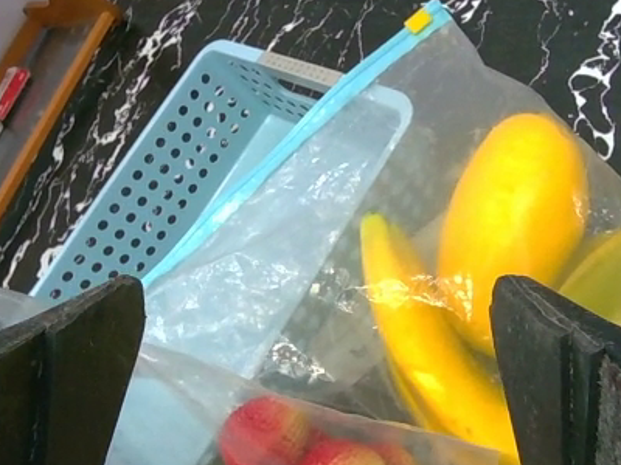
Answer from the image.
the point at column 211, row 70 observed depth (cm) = 46.4
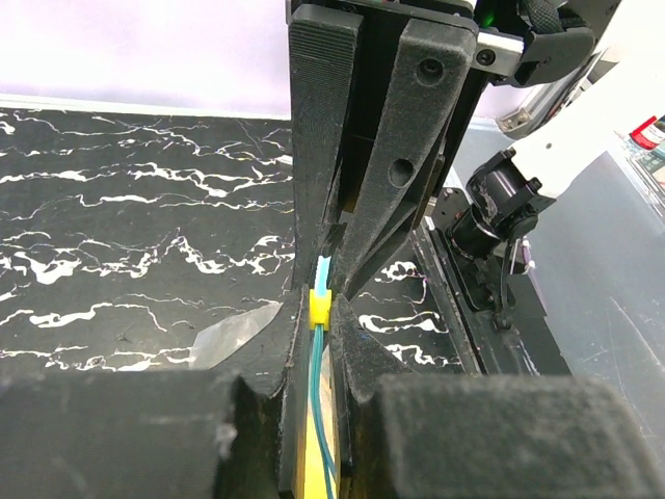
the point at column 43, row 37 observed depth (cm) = 49.1
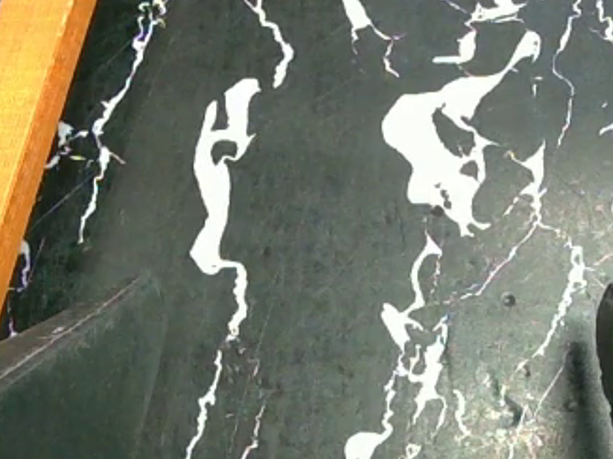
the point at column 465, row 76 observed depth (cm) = 18.3
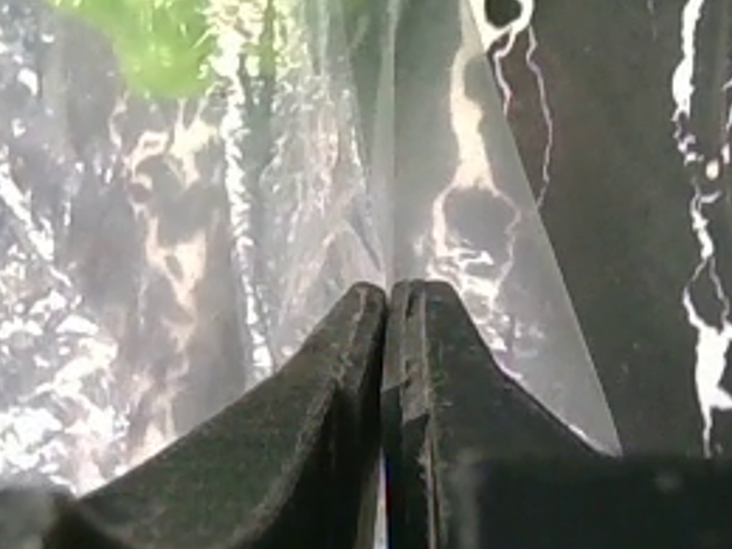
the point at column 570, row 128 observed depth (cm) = 22.0
